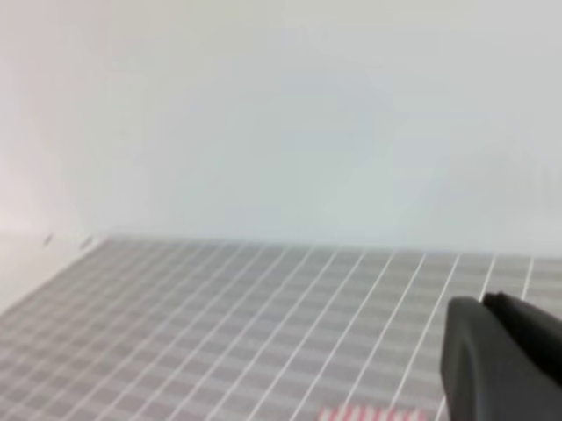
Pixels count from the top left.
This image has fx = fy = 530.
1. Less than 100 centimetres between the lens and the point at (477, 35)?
yes
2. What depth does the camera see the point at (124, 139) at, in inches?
36.5 inches
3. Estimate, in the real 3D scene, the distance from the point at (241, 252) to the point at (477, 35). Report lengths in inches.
19.8 inches
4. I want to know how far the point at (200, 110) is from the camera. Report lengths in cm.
81.8 centimetres
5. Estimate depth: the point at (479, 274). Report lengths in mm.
704 millimetres
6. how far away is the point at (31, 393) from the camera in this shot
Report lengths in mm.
716 millimetres
